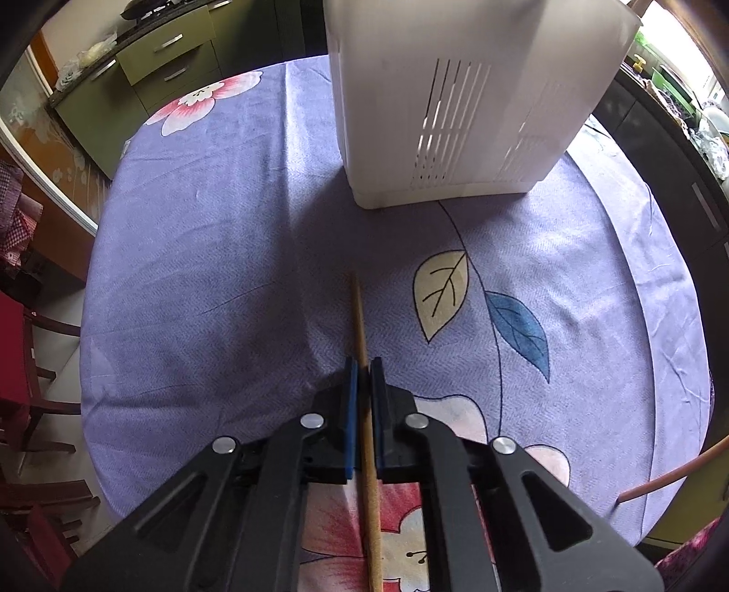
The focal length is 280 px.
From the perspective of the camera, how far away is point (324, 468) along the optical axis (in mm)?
62

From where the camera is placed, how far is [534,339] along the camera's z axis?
0.430 feet

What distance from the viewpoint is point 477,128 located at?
10.3 centimetres

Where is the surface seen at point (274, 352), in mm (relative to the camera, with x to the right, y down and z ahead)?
(-43, 26, 130)

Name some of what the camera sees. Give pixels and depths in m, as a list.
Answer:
- purple floral cloth (206, 273): 0.144 m
- white slotted utensil holder (455, 113): 0.094 m

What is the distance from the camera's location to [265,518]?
40mm

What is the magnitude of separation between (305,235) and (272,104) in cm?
15.6

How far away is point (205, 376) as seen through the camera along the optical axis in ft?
0.410

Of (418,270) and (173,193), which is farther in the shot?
(173,193)

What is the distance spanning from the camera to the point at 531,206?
0.530 ft

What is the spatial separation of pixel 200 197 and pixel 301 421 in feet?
0.547

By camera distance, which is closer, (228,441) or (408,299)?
(228,441)

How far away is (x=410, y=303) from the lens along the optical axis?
0.139m

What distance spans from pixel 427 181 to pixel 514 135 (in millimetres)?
55

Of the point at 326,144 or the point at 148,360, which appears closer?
the point at 148,360

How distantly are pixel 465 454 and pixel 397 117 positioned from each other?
118mm

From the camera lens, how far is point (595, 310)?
0.449ft

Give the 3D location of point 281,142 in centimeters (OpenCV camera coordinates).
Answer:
(-5.9, -11.4, 17.7)
